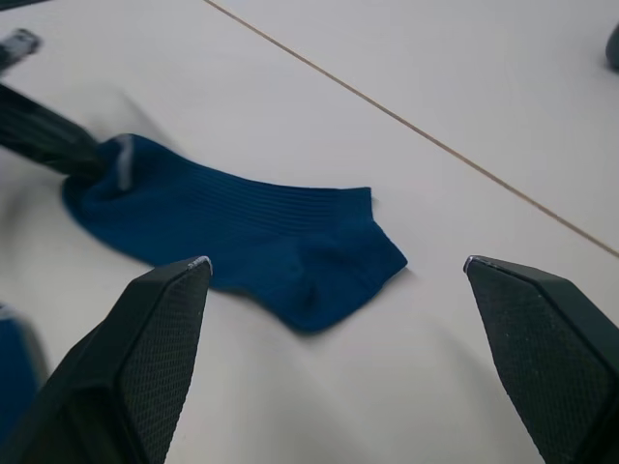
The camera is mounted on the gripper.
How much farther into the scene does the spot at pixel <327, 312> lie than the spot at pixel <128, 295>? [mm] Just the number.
119
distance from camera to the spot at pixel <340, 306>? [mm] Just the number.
193
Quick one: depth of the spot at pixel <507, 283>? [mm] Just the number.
83
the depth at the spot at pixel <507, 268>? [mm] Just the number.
86
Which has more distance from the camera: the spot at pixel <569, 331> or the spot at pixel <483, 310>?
spot at pixel <483, 310>
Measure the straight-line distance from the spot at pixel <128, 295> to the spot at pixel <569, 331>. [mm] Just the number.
79
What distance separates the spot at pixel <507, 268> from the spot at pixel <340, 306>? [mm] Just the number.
115
